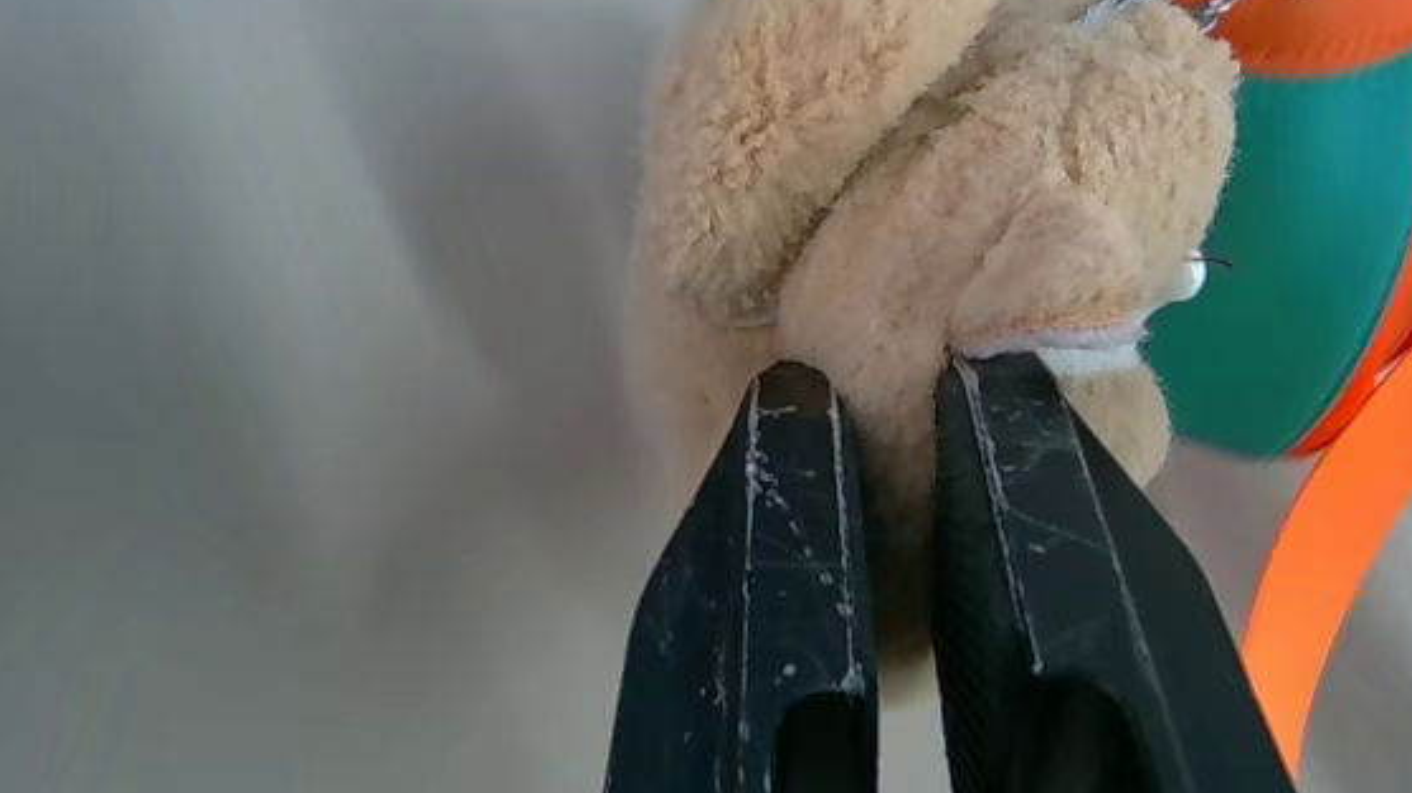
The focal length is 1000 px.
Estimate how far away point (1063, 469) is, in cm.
6.9
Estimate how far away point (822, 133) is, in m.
0.090
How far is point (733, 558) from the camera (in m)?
0.065
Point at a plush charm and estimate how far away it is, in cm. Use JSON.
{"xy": [924, 155], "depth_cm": 9.1}
